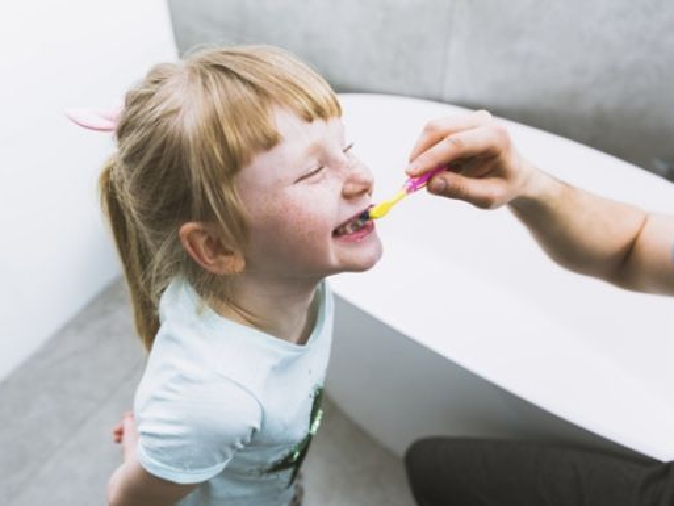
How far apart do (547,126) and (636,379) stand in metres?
0.64

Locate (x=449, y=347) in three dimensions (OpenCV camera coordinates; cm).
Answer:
(27, 23, 130)

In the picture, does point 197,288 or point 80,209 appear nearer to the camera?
point 197,288

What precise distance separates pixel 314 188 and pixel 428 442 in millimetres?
548

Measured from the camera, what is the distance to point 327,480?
1195mm

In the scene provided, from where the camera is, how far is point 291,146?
1.68ft

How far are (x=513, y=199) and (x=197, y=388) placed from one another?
17.2 inches

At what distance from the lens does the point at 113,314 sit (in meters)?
1.52

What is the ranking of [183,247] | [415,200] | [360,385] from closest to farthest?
1. [183,247]
2. [360,385]
3. [415,200]

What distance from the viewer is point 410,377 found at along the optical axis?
966mm

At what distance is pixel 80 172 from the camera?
1343 mm

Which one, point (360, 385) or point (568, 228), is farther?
point (360, 385)

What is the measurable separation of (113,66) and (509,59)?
0.96m

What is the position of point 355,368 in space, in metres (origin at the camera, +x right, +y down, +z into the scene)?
(0.04, 0.23, 1.08)

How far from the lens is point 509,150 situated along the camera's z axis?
62 cm

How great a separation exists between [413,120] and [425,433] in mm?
783

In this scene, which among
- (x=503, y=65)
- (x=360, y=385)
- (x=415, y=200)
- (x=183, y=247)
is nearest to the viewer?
(x=183, y=247)

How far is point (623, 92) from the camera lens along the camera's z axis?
1.27 metres

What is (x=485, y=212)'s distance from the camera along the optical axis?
1.48 m

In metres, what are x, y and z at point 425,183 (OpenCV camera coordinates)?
(0.09, -0.07, 0.57)

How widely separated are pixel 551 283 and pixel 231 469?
1019 mm

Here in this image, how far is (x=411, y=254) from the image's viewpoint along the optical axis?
1.58 m

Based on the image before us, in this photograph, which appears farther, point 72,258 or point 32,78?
point 72,258
